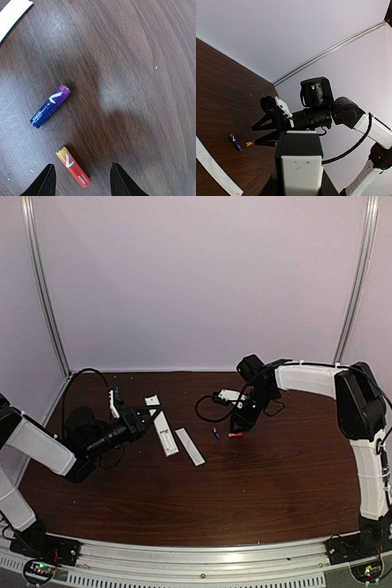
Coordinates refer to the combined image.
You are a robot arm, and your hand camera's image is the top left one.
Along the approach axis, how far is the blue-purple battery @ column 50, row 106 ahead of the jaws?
About 3.3 centimetres.
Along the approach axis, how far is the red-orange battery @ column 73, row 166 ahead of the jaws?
About 1.5 centimetres.
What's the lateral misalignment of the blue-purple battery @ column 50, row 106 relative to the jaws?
Left by 2.6 centimetres.
